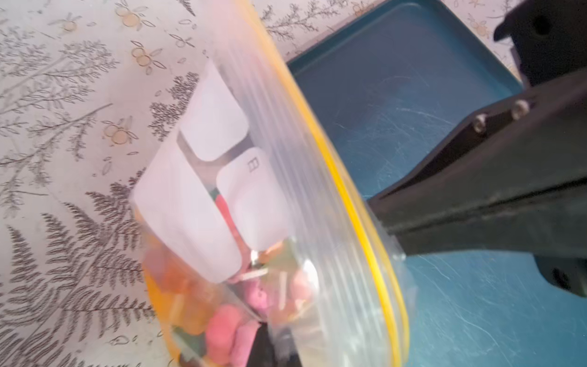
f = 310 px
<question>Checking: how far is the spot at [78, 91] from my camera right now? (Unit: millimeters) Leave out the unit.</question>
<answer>203</answer>
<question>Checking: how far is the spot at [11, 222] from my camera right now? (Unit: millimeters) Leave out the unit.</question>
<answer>174</answer>
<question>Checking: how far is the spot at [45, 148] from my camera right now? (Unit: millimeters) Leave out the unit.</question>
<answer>189</answer>
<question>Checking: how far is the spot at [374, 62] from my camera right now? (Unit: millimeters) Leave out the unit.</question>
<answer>270</answer>
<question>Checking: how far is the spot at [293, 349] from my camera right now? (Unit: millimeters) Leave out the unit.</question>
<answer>85</answer>
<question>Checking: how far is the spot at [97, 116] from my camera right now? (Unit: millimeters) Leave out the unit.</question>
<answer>202</answer>
